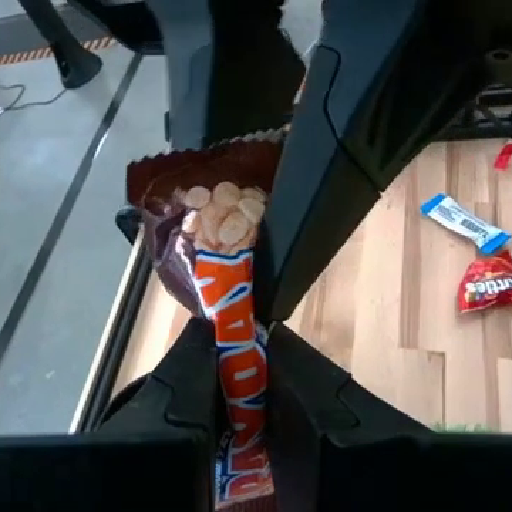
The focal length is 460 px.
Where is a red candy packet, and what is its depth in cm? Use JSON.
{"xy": [494, 283], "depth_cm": 44.6}
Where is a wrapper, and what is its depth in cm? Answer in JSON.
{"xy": [199, 191], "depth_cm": 8.9}
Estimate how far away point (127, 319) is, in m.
0.595
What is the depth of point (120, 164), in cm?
211.6
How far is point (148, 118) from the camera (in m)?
2.215
